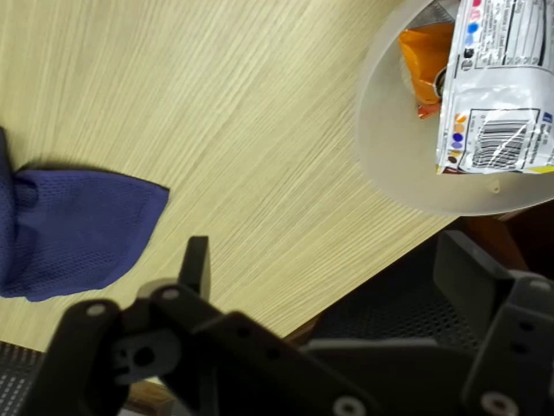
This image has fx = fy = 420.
Using depth, how far is the spot at <51, 184> from the spot at <450, 287>? -> 400 millimeters
For this image, determine the depth of the spot at <541, 347>. -> 92 millimeters
am i right that the spot at <104, 311> is further from camera than the spot at <51, 184> -> no
Going by depth from the camera, is the spot at <247, 242> the nearer one relative to the spot at <450, 287>? -> no
How distant is the spot at <541, 347> from the spot at <104, 311>? -> 99 millimeters
Which is further off, the spot at <252, 288> or the spot at <71, 336>? -> the spot at <252, 288>
